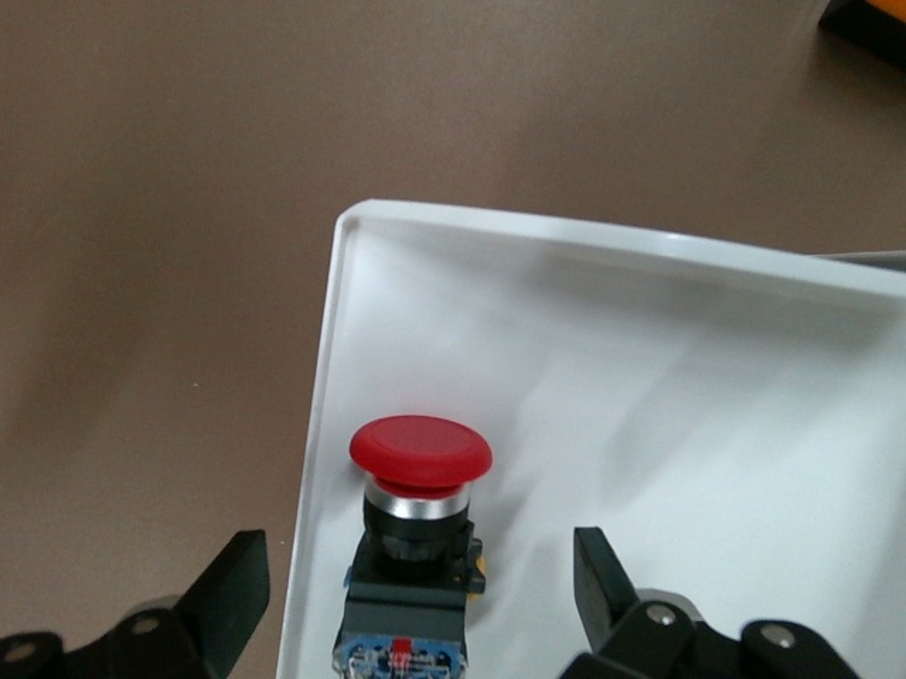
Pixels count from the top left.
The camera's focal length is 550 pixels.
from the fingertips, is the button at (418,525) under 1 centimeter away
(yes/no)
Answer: no
